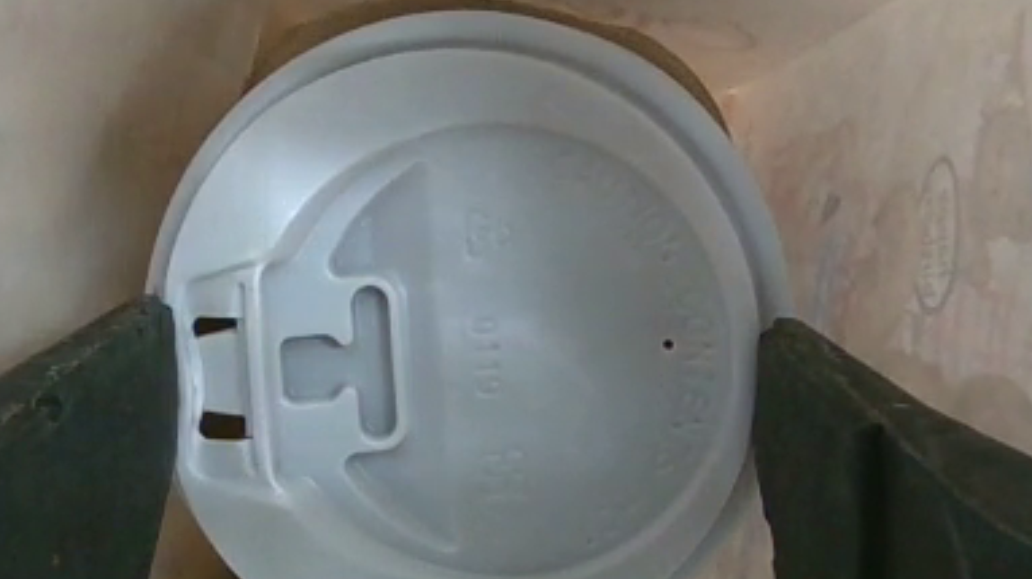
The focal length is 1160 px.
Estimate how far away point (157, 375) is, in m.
0.14
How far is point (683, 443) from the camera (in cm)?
14.3
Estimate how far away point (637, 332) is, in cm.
14.4
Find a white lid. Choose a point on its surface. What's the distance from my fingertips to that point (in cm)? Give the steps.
Where the fingertips would meet: at (464, 338), depth ≈ 14.9 cm
White lid: at (470, 232), depth ≈ 14.5 cm
Forward = object depth - fingertip depth = 14.5 - 14.9 = -0.4 cm
Right of the fingertips ≈ 0.1 cm
Down from the fingertips ≈ -1.4 cm
Straight-line distance = sqrt(forward^2 + right^2 + down^2) = sqrt((-0.4)^2 + 0.1^2 + (-1.4)^2) = 1.5 cm
